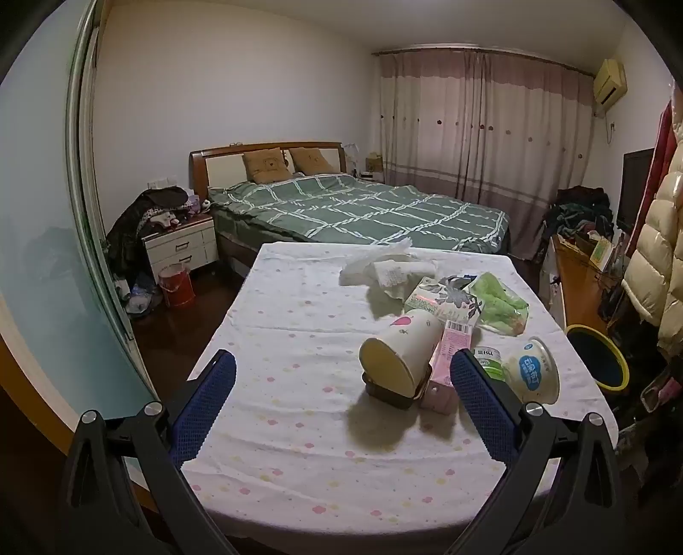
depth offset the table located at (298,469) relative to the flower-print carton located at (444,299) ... -0.20 m
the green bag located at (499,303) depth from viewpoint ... 0.43 m
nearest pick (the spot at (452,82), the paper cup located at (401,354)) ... The paper cup located at (401,354)
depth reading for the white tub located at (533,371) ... 0.22 m
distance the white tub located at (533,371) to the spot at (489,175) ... 3.13 m
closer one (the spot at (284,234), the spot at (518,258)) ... The spot at (284,234)
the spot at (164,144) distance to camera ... 1.60 m
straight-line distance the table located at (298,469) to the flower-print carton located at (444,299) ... 0.32 m
